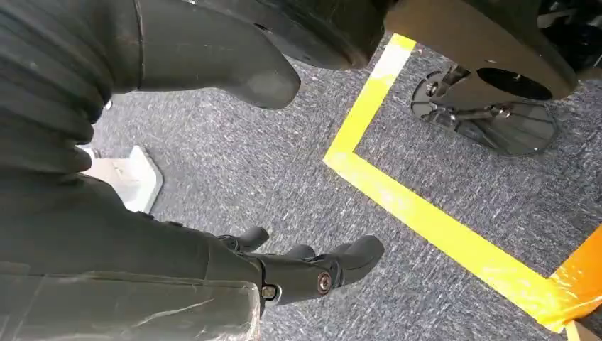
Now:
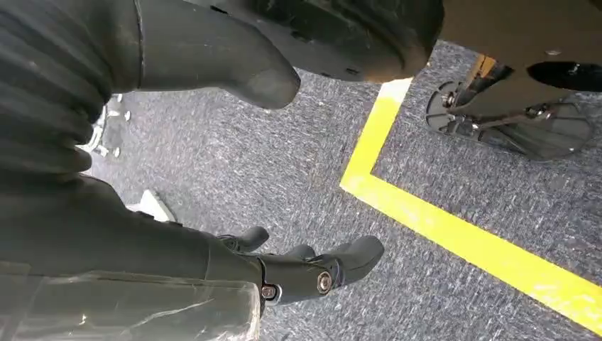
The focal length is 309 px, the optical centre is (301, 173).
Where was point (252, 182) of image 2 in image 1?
[240, 148]
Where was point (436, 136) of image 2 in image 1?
[418, 123]
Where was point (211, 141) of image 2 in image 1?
[203, 104]
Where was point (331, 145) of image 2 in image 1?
[320, 121]
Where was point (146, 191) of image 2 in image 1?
[136, 147]
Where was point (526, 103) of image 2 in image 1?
[488, 101]
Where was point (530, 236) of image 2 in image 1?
[487, 224]
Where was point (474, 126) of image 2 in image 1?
[452, 117]
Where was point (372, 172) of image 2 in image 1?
[354, 151]
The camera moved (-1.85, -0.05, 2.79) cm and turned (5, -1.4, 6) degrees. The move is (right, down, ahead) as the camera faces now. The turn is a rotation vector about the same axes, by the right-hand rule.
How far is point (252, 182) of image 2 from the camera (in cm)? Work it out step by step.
Match in image 1: (240, 148)
Lens distortion: small
Without the rotation = (240, 148) rotated by (-5, 1.4, -6) degrees = (247, 181)
Parallax in x = 247 - 252 = -5 px, too small to triangulate
Depth ≈ 90.4 cm
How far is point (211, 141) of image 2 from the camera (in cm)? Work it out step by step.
Match in image 1: (203, 104)
Lens distortion: small
Without the rotation = (203, 104) rotated by (-5, 1.4, -6) degrees = (207, 142)
Parallax in x = 207 - 211 = -4 px, too small to triangulate
Depth ≈ 107.0 cm
